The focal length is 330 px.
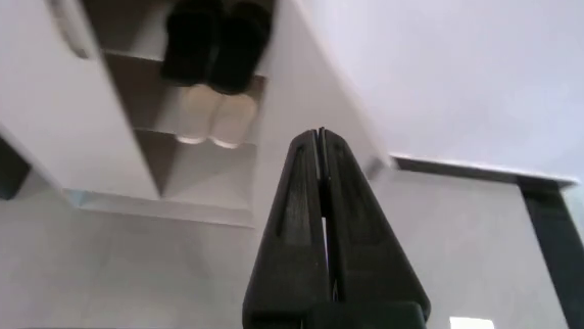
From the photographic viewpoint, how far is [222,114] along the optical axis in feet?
2.355

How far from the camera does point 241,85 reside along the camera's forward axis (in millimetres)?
588

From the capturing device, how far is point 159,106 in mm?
721

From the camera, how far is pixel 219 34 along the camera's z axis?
567 mm

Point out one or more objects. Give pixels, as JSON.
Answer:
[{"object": "door", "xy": [306, 88]}]

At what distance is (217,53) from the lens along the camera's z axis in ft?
1.874

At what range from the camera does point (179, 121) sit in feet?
2.346

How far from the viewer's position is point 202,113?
28.08 inches

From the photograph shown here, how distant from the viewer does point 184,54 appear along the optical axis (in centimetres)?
57.3
